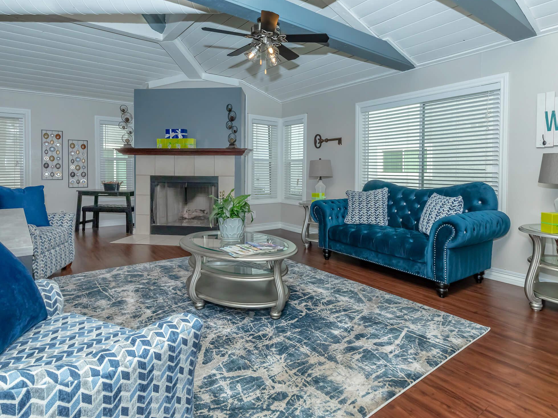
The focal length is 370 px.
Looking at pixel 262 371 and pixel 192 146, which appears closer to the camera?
pixel 262 371

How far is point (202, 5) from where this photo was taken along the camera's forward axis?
3.48m

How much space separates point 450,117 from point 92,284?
4.19 m

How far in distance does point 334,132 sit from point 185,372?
5.07 meters

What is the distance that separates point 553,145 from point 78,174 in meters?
7.00

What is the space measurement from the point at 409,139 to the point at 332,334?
3094 mm

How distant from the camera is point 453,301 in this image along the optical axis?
3.13 metres

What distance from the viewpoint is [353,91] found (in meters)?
5.37

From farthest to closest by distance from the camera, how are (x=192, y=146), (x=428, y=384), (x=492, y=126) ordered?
1. (x=192, y=146)
2. (x=492, y=126)
3. (x=428, y=384)

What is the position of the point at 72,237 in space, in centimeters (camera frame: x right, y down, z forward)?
(-231, 32, 415)

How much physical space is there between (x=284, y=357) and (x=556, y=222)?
2.33m

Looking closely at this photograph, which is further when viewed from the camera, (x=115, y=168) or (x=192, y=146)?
(x=115, y=168)

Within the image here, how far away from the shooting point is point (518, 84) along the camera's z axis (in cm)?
356

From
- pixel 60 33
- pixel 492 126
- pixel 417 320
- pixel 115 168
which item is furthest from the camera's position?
pixel 115 168

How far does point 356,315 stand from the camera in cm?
281

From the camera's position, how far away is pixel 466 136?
4.04 meters

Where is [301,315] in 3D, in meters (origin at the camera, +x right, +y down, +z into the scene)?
(0.17, 0.81, 2.78)

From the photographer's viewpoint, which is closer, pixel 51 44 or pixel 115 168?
pixel 51 44

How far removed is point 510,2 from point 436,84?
1.33 meters

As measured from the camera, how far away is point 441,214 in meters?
3.61

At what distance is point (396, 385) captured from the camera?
1.89 meters

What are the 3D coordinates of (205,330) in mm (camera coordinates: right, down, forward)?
(-494, 823, 2497)

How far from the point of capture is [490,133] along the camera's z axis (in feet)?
12.6
